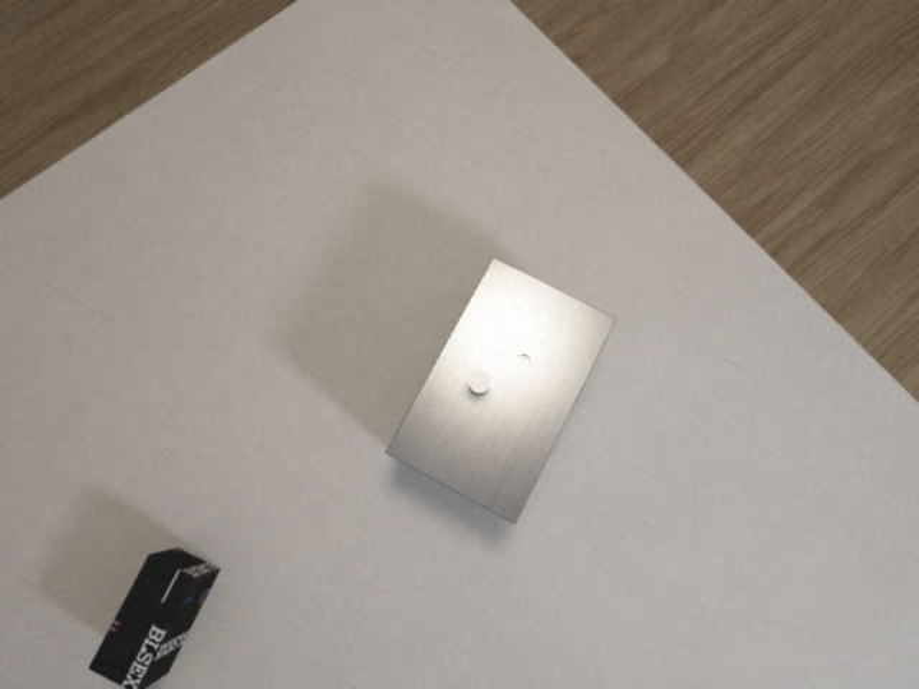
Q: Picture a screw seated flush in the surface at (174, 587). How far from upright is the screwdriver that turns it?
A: 0°
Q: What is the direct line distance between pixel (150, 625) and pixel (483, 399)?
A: 8.1 inches
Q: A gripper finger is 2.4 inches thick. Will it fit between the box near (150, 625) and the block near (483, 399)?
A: yes
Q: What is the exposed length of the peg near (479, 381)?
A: 0.4 inches
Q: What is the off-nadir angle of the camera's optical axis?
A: 13°
